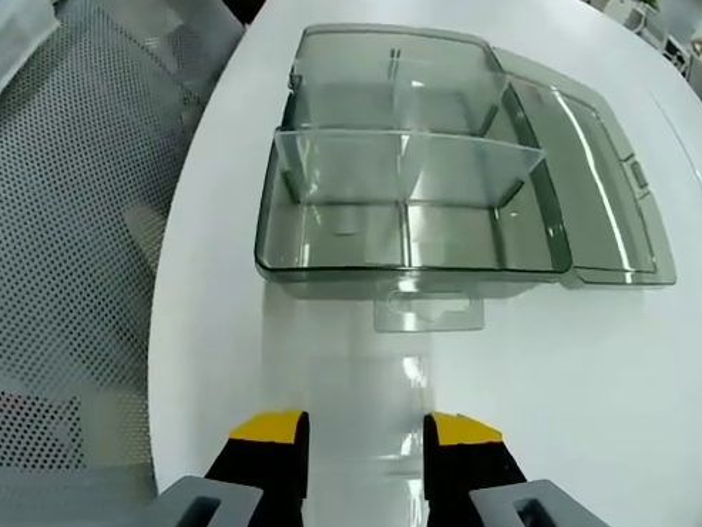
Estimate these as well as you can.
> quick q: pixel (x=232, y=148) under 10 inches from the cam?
yes
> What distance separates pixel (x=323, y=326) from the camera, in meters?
Estimated at 0.135 meters.
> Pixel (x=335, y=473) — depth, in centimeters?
About 11.2 centimeters from the camera.
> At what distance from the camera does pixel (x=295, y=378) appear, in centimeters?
About 12.7 centimeters.
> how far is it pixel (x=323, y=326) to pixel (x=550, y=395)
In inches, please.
roughly 4.8 inches
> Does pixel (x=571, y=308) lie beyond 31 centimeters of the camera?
no
